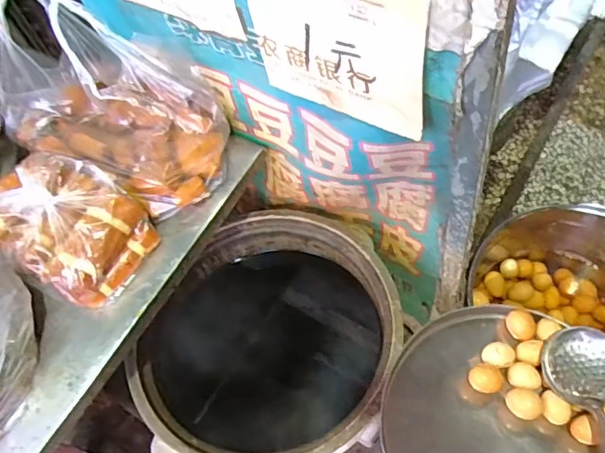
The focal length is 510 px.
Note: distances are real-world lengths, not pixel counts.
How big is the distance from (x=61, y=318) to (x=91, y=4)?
1.444 ft

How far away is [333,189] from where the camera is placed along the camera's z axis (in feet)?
2.622

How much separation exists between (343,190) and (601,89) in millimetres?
1055

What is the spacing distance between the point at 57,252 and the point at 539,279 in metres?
0.845

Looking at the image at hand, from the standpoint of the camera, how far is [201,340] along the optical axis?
82.0 centimetres

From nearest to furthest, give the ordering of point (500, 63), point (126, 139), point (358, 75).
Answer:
point (500, 63) → point (358, 75) → point (126, 139)

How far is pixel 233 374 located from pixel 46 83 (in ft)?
1.581

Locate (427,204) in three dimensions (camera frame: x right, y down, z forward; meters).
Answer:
(0.195, -0.033, 0.777)

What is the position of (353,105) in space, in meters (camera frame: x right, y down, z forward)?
(0.061, -0.135, 0.597)

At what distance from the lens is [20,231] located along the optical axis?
2.353ft

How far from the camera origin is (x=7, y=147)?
851mm

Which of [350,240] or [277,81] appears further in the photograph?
[350,240]

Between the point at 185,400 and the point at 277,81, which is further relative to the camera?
the point at 185,400

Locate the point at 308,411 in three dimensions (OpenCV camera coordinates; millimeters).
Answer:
(11, 257, 689)

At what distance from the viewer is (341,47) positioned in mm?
533

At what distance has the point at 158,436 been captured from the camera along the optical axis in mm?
743

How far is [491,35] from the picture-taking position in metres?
0.421

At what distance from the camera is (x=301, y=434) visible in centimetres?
67.3

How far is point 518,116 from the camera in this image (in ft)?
4.533

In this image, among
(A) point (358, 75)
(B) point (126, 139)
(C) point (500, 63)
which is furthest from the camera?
(B) point (126, 139)

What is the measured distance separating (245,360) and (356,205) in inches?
12.18

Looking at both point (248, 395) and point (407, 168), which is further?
point (248, 395)

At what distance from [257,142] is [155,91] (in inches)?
6.36
